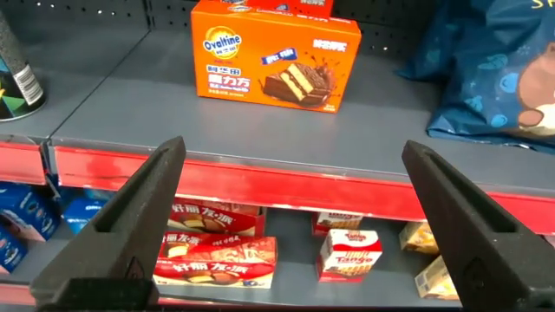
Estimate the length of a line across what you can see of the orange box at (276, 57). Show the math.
Actual size ≈ 18.9 cm
Edges: (193, 46), (351, 67)
Size in the image = sqrt((351 - 193)^2 + (67 - 46)^2) = 159 px
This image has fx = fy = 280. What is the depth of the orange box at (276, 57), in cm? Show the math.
Depth = focal length * actual size / size in the image = 280 * 18.9 / 159 = 33.3 cm
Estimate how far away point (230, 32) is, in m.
0.319
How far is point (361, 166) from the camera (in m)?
0.310
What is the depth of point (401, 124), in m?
0.379
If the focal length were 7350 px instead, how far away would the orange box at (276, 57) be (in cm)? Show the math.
Depth = focal length * actual size / size in the image = 7350 * 18.9 / 159 = 873.7 cm
